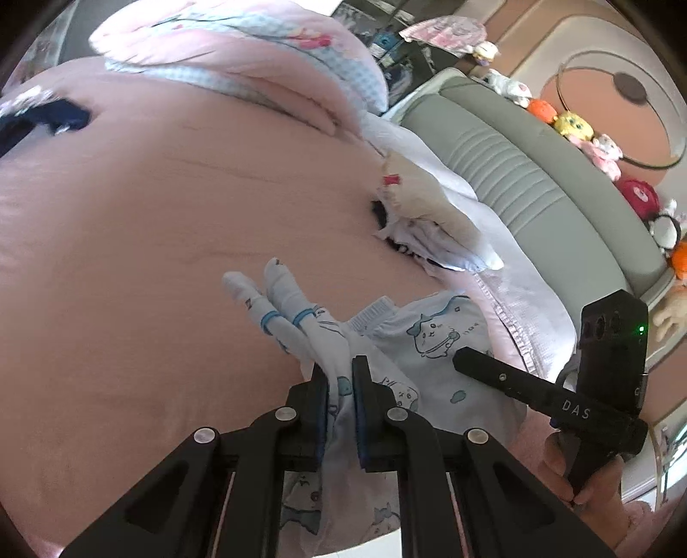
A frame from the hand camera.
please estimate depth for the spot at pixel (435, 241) 0.432 m
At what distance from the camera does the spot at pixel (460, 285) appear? 0.517 m
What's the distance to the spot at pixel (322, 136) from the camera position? 0.671 m
